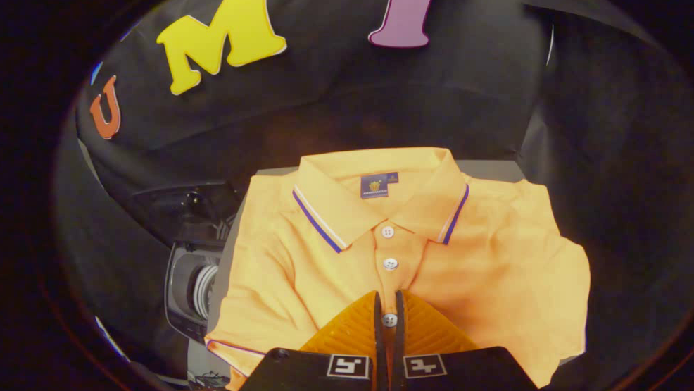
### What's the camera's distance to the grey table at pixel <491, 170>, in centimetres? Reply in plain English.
Along the camera's viewing axis, the grey table at pixel <491, 170> is 26.3 centimetres out.

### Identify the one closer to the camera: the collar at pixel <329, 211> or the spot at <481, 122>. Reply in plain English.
Between the collar at pixel <329, 211> and the spot at <481, 122>, the lens is nearest to the collar at pixel <329, 211>.

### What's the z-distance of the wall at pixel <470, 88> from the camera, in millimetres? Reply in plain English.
In this image, the depth of the wall at pixel <470, 88> is roughly 456 millimetres.

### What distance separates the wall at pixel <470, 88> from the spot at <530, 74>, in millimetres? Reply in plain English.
The distance of the wall at pixel <470, 88> from the spot at <530, 74> is about 190 millimetres.

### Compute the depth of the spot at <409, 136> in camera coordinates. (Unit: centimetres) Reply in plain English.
The spot at <409, 136> lies at roughly 60.5 centimetres from the camera.

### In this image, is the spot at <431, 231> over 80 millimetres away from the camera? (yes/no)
yes

